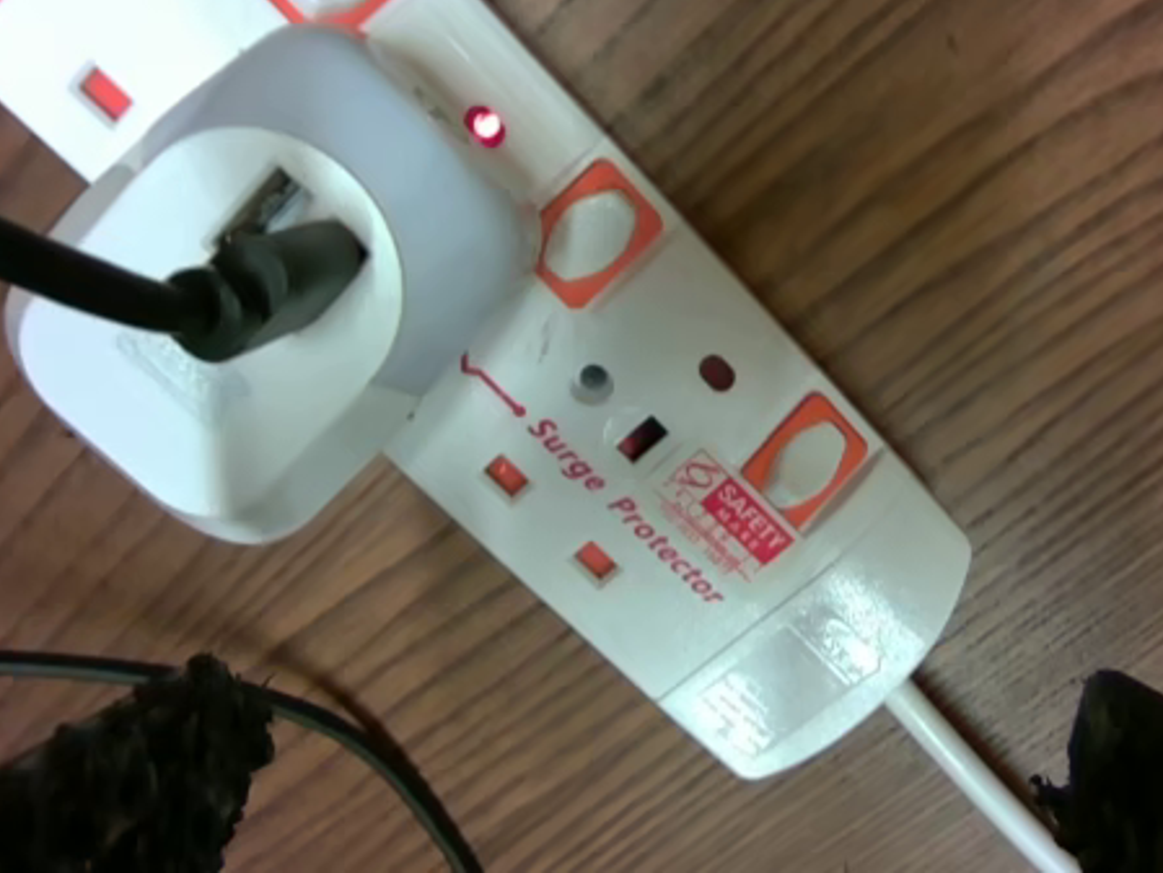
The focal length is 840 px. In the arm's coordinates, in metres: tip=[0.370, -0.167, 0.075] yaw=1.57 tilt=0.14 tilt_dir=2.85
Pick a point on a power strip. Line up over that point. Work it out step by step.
Power strip: pixel (638, 444)
Where the gripper would land: (657, 508)
Offset right in the picture ≈ -0.003 m
Offset up in the picture ≈ 0.012 m
Picture right, in the arm's axes = (cos(yaw), sin(yaw)) = (cos(1.57), sin(1.57)) = (0.001, 1.000)
Picture up, in the arm's axes = (-sin(yaw), cos(yaw)) = (-1.000, 0.001)
Move = offset right × picture right + offset up × picture up = -0.003 × (0.001, 1.000) + 0.012 × (-1.000, 0.001) = (-0.012, -0.003) m
New position = tip + move = (0.370, -0.167) + (-0.012, -0.003) = (0.358, -0.170) m
Distance to move = √((-0.012)² + (-0.003)²) = 0.012 m
Lined up already (within 0.02 m)? 0.012 < 0.02, so yes
